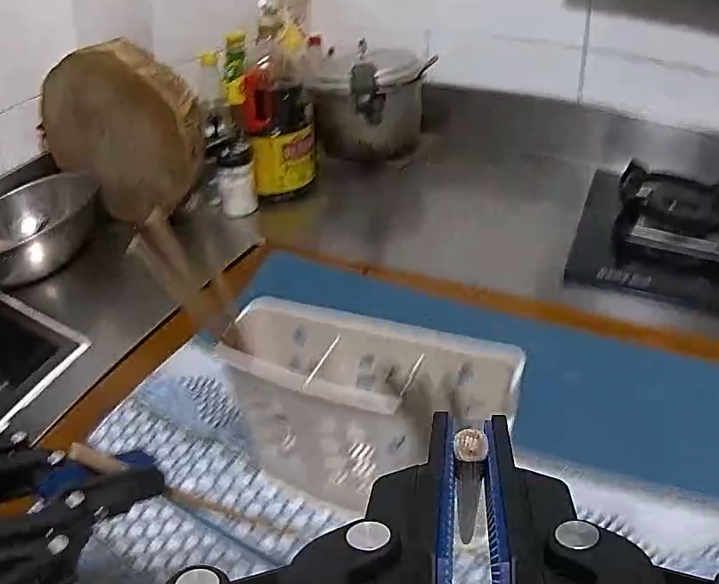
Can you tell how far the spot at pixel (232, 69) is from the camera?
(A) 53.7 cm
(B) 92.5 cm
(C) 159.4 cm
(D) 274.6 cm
(B) 92.5 cm
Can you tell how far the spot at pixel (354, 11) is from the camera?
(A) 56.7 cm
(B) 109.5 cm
(B) 109.5 cm
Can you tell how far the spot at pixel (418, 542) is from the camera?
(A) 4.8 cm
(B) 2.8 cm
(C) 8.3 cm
(C) 8.3 cm
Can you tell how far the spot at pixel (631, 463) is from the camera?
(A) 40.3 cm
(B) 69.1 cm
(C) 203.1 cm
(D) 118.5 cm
(A) 40.3 cm
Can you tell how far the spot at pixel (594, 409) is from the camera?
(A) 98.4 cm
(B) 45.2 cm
(B) 45.2 cm
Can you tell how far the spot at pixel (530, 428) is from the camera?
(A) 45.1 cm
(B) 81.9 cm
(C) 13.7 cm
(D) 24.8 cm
(A) 45.1 cm
